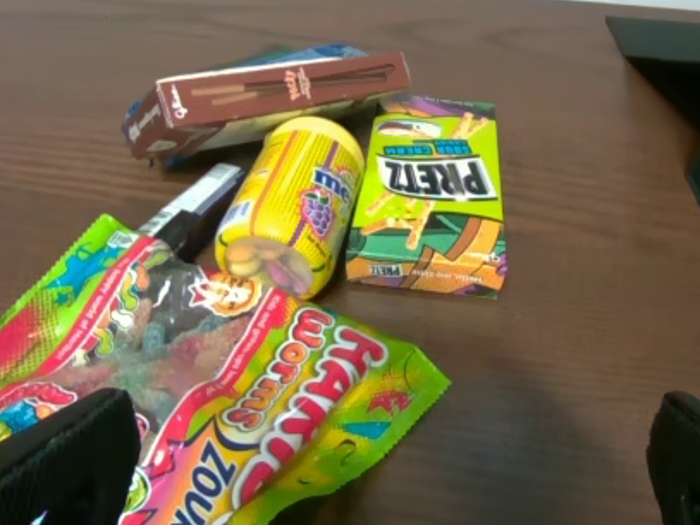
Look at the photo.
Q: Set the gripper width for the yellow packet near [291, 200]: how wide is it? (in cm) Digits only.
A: 5.2
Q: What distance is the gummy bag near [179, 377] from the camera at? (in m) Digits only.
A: 0.222
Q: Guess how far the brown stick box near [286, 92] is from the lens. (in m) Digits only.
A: 0.288
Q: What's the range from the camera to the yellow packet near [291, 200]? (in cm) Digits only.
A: 25.2
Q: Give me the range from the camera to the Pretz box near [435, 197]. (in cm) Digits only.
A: 30.0
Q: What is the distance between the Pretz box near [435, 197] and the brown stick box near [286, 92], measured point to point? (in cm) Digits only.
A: 9.5
